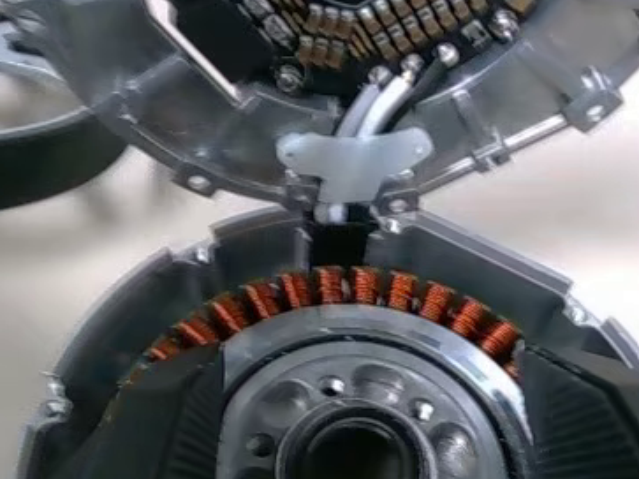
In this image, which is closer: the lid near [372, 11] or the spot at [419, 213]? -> The lid near [372, 11]
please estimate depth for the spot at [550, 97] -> 4.4 inches
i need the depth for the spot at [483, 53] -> 4.2 inches
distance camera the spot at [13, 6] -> 3.4 inches
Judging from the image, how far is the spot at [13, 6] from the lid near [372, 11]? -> 1.9 inches
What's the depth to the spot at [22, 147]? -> 5.1 inches
